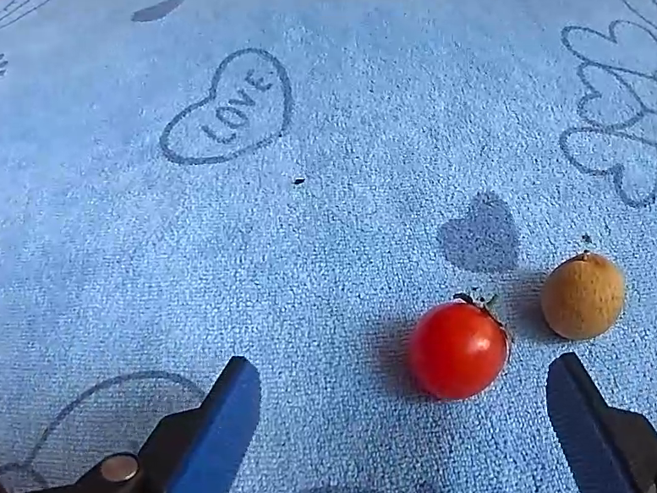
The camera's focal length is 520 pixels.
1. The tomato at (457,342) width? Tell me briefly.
My estimate is 2.7 cm.
